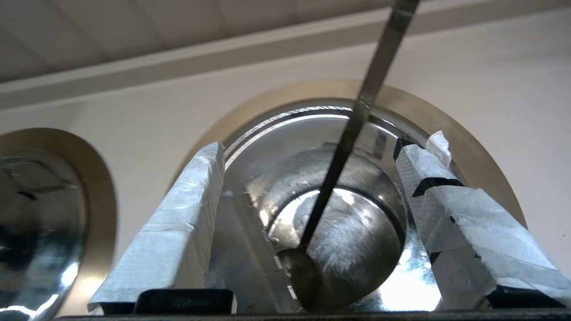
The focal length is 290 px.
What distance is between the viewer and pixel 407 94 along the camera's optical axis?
264mm

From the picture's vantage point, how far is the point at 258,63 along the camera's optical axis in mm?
306

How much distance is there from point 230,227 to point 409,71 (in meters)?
0.218

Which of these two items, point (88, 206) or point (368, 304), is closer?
point (368, 304)

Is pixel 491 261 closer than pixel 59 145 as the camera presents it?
Yes

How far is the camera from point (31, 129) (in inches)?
13.14

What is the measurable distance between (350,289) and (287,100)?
0.573 feet

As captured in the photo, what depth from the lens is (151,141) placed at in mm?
294

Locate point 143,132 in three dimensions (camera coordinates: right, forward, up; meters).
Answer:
(-0.152, 0.301, 0.031)

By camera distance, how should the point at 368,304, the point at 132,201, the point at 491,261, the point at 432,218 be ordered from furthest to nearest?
the point at 132,201 → the point at 368,304 → the point at 432,218 → the point at 491,261

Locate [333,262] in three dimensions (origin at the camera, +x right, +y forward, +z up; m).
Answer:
(0.035, 0.216, -0.076)

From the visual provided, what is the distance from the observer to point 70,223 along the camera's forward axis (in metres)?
0.267

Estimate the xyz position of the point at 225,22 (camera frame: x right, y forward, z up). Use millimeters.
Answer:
(-62, 288, 140)

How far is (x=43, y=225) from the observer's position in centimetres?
26.9

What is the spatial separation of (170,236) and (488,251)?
7.6cm

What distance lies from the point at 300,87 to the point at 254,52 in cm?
6.4

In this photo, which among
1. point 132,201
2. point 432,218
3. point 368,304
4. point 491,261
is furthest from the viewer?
point 132,201

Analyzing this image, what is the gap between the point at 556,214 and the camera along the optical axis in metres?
0.199

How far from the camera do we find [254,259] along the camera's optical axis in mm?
221

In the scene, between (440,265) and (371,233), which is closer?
(440,265)

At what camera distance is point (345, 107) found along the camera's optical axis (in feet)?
0.877

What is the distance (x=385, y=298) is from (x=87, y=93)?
1.235 ft

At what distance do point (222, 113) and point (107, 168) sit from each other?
5.31 inches
